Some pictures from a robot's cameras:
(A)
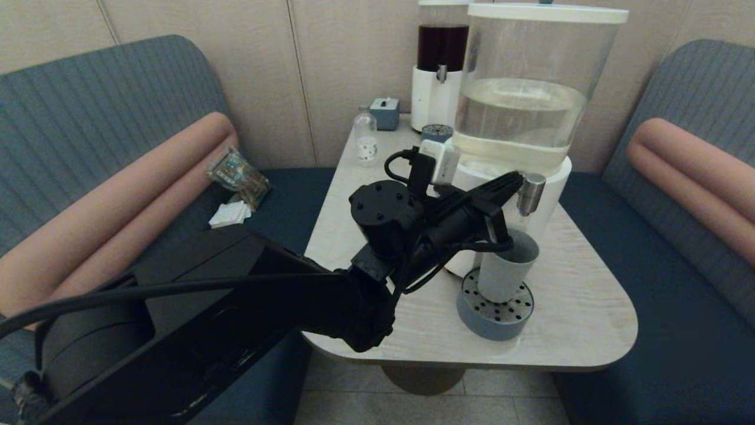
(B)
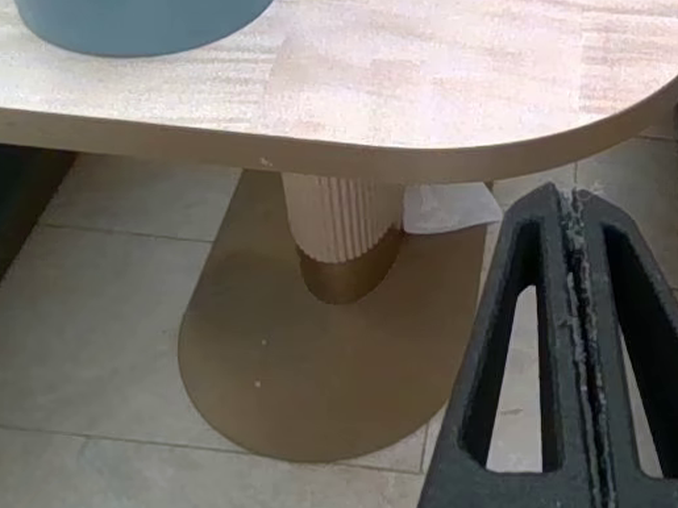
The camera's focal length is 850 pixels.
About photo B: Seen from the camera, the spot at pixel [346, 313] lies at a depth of 43.4 inches.
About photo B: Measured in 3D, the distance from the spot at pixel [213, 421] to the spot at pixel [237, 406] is 1.3 inches.
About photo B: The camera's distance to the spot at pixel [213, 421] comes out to 40.5 inches.
